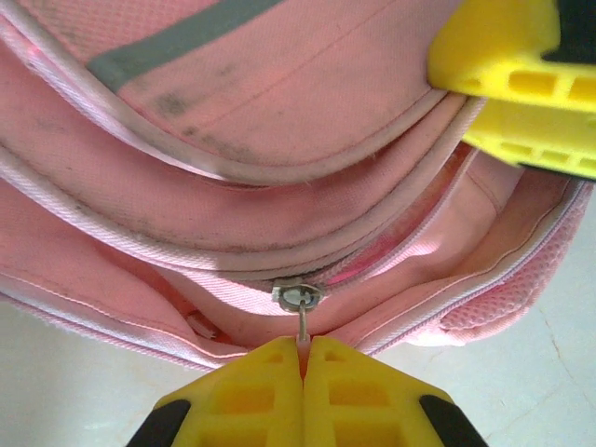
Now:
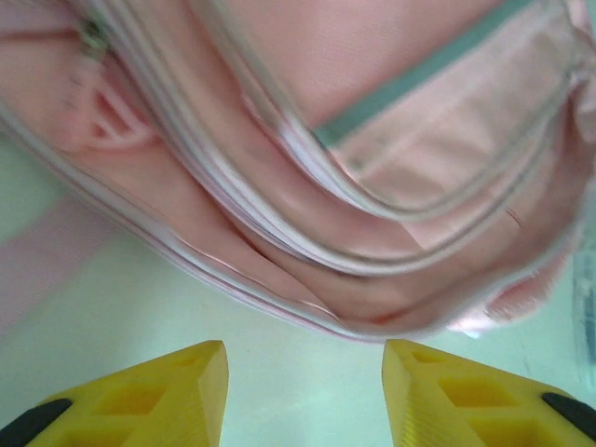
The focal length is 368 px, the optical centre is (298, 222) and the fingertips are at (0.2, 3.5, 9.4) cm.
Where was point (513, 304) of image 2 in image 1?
[483, 314]
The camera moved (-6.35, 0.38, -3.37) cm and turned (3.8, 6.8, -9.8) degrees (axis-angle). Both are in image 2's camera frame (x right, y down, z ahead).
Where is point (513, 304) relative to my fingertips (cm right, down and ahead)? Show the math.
Match in image 1: (483, 314)
Lens distortion: small
With the camera's turn undone = (483, 314) rotated by (-3.8, -6.8, 9.8) degrees = (415, 361)
Shift in x = 415 - 513 = -98 px
Pixels from centre = 415 - 298 = 117 px
Depth = (focal length · move right - pixels from centre · move ahead) / shift = (368 · (-6.35) - 117 · (-3.37)) / (-98) = (-2336.8 - (-394.29)) / (-98) = -1942.51 / (-98) = 19.8 cm
Right of the camera ≈ 11.7 cm
Down from the camera ≈ 4.4 cm
Offset = (right, down, depth) - fingertips = (11.7, 4.4, 19.8) - (0.2, 3.5, 9.4) = (11.5, 0.9, 10.4) cm
Between the fingers? no
